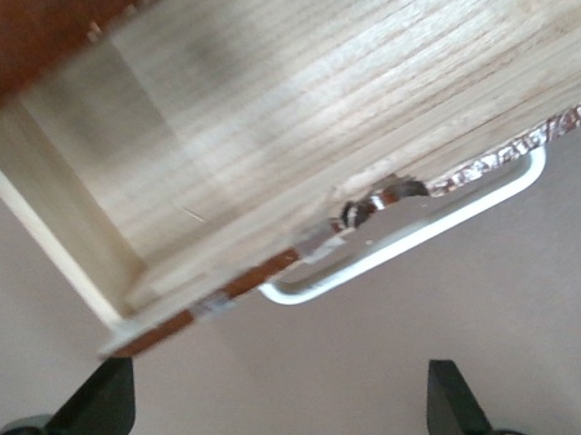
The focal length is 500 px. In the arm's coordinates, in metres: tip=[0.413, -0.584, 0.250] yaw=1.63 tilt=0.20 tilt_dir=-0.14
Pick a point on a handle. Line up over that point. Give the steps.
Handle: at (296, 293)
Going straight down, the gripper lands at: (311, 184)
Offset right in the picture ≈ -0.003 m
Offset up in the picture ≈ -0.024 m
Picture right, in the arm's axes = (cos(yaw), sin(yaw)) = (cos(1.63), sin(1.63)) = (-0.059, 0.998)
Picture up, in the arm's axes = (-sin(yaw), cos(yaw)) = (-0.998, -0.059)
Move = offset right × picture right + offset up × picture up = -0.003 × (-0.059, 0.998) + (-0.024) × (-0.998, -0.059) = (0.024, -0.002) m
New position = tip + move = (0.413, -0.584) + (0.024, -0.002) = (0.437, -0.586) m
Length of the move = √(0.024² + (-0.002)²) = 0.024 m
Lined up already (within 0.02 m)? 0.024 ≥ 0.02, so no
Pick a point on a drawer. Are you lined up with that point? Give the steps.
Drawer: at (421, 30)
Going straight down, the gripper lands at: (311, 184)
Offset right in the picture ≈ 0.065 m
Offset up in the picture ≈ 0.114 m
Picture right, in the arm's axes = (cos(yaw), sin(yaw)) = (cos(1.63), sin(1.63)) = (-0.059, 0.998)
Picture up, in the arm's axes = (-sin(yaw), cos(yaw)) = (-0.998, -0.059)
Move = offset right × picture right + offset up × picture up = 0.065 × (-0.059, 0.998) + 0.114 × (-0.998, -0.059) = (-0.118, 0.058) m
New position = tip + move = (0.413, -0.584) + (-0.118, 0.058) = (0.295, -0.526) m
Length of the move = √((-0.118)² + 0.058²) = 0.131 m
Lined up (within 0.02 m)? 0.131 ≥ 0.02, so no
